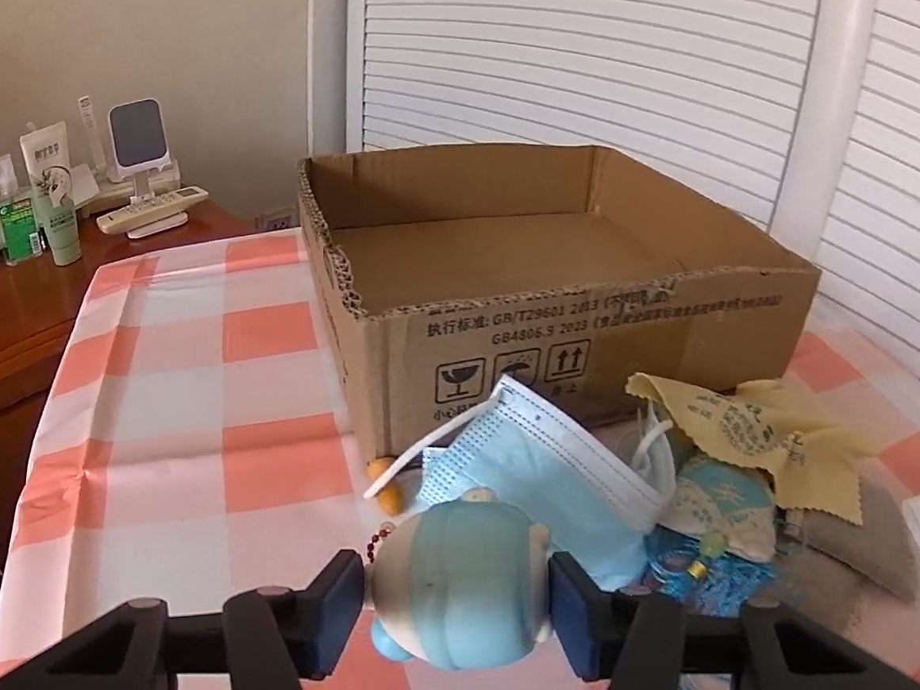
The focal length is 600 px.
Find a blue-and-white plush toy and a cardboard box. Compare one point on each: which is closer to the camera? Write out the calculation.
Blue-and-white plush toy: pixel (460, 572), depth ≈ 12.3 cm
Cardboard box: pixel (571, 268), depth ≈ 38.5 cm
Depths: 12.3 < 38.5
Closer to the camera: blue-and-white plush toy
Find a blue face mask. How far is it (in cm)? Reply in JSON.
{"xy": [517, 447], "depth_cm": 21.9}
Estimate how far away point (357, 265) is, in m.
0.373
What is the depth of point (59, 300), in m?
0.464
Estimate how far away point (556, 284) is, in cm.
36.5
